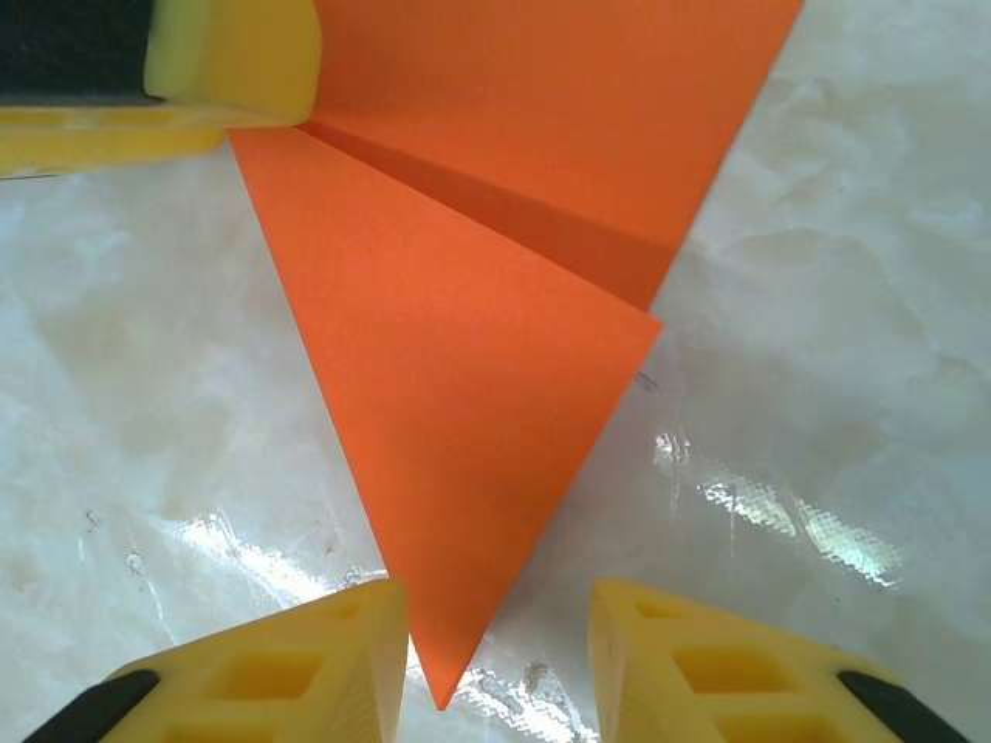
How far ahead, along the approach direction, is the thin bright orange paper sheet seen at (504, 124) from the gripper fingers? Don't use digits.

eight centimetres

Does the hand's line of travel pass the thin bright orange paper sheet seen at (504, 124) at a distance of 3 centimetres or less? Yes or no?

no

